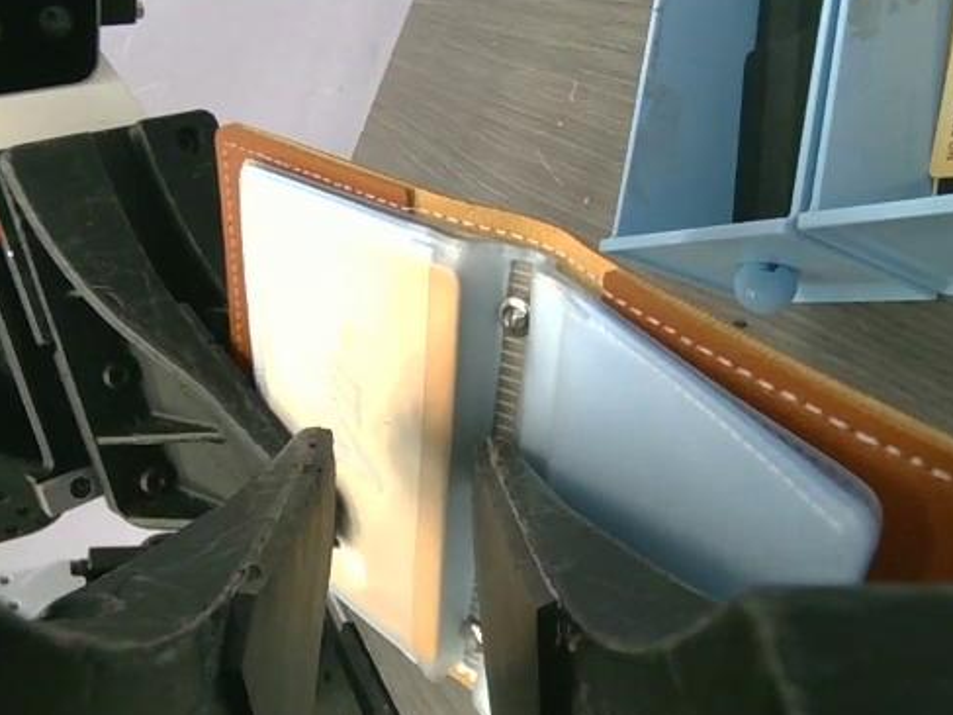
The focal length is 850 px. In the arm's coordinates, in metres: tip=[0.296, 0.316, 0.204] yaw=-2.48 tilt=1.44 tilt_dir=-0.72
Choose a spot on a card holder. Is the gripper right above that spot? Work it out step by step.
Card holder: pixel (370, 283)
Spot straight below the gripper: (947, 574)
Offset right in the picture ~ 0.014 m (as if seen from straight overhead; perspective puts the point's pixel left of the landing spot)
Offset up in the picture ~ 0.022 m
Picture right, in the arm's axes = (cos(yaw), sin(yaw)) = (cos(-2.48), sin(-2.48)) = (-0.789, -0.614)
Picture up, in the arm's axes = (-sin(yaw), cos(yaw)) = (0.614, -0.789)
Move = offset right * picture right + offset up * picture up = 0.014 * (-0.789, -0.614) + 0.022 * (0.614, -0.789) = (0.002, -0.026) m
Target = tip + move = (0.296, 0.316) + (0.002, -0.026) = (0.298, 0.290) m
Length of the move = sqrt(0.002**2 + (-0.026)**2) = 0.026 m
Lined up (within 0.02 m)? 0.026 >= 0.02, so no
